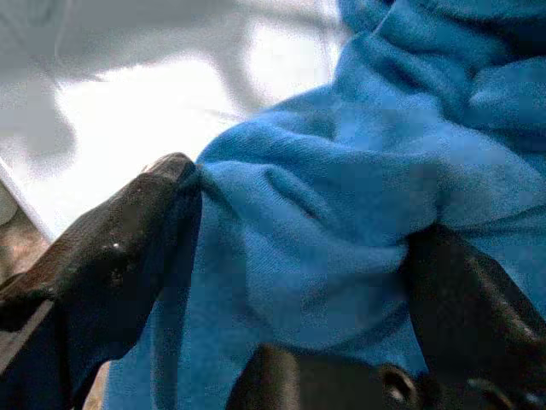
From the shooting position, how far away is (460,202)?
0.089 meters

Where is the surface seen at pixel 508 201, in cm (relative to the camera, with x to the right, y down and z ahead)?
(5.9, 0.0, 8.5)

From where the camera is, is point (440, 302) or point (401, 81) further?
point (401, 81)

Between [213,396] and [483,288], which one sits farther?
[213,396]

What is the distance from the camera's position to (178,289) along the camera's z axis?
0.084 metres

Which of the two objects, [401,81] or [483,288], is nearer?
[483,288]

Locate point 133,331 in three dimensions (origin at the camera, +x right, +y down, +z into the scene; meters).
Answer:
(-0.027, 0.026, 0.068)

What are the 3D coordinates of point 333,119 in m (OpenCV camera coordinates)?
(0.021, -0.028, 0.114)

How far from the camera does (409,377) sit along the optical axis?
0.205 ft

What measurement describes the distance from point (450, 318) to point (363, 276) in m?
0.021

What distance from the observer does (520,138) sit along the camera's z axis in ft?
0.306

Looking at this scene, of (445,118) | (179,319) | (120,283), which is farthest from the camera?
(445,118)

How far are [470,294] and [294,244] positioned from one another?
0.043 metres

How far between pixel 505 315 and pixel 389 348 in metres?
0.039

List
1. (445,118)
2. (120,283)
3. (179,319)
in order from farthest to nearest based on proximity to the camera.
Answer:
1. (445,118)
2. (179,319)
3. (120,283)

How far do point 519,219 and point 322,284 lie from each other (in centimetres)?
5.3

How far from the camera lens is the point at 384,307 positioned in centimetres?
9.2

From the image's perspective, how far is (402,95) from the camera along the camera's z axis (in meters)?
0.105

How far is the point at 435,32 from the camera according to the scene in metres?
0.096

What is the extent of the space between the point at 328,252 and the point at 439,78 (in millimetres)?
63

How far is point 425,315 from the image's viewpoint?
8.2 cm

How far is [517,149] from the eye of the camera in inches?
3.70
